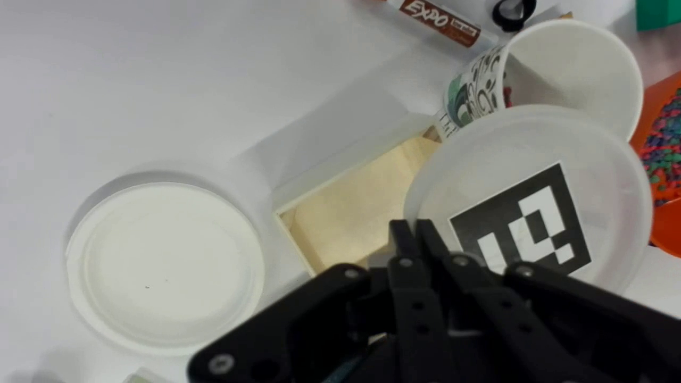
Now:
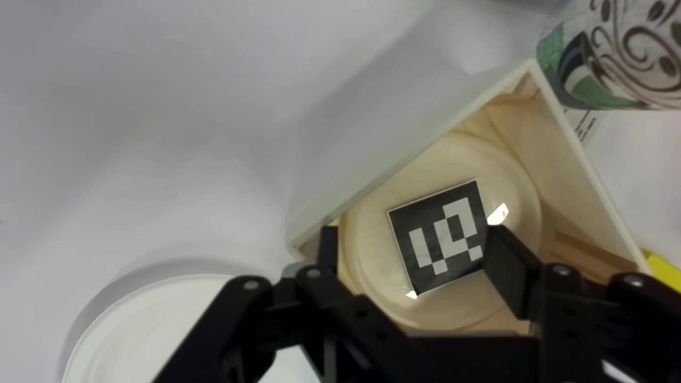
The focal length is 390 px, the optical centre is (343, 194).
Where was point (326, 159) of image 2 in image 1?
[291, 126]
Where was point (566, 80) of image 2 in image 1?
[458, 111]
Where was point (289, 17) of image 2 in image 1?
[286, 23]
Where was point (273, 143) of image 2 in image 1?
[256, 106]
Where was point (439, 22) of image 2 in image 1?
[388, 52]
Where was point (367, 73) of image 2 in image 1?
[332, 74]
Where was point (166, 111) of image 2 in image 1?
[187, 67]
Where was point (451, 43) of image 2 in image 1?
[393, 68]
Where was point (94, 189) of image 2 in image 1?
[124, 108]
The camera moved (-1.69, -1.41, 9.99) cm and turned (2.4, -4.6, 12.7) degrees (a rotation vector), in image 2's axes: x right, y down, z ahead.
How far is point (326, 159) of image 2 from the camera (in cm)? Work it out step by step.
Same point in image 1: (291, 126)
Lens distortion: small
Corrected for the turn = (291, 126) rotated by (-2.4, 4.6, -12.7) degrees = (311, 153)
Disparity in x = 311 - 326 = -15 px
Pixels from centre = 311 - 343 = -32 px
Depth = (focal length * move right - pixels from centre * move ahead) / disparity = (390 * (-1.69) - (-32) * 9.99) / (-15) = (-659.1 - (-319.68)) / (-15) = -339.42 / (-15) = 22.6 cm
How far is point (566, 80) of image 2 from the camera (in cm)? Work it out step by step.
Same point in image 1: (458, 111)
Lens distortion: small
Corrected for the turn = (458, 111) rotated by (-2.4, 4.6, -12.7) degrees = (472, 99)
Disparity in x = 472 - 566 = -94 px
Pixels from centre = 472 - 343 = 129 px
Depth = (focal length * move right - pixels from centre * move ahead) / disparity = (390 * (-1.69) - 129 * 9.99) / (-94) = (-659.1 - 1288.71) / (-94) = -1947.81 / (-94) = 20.7 cm
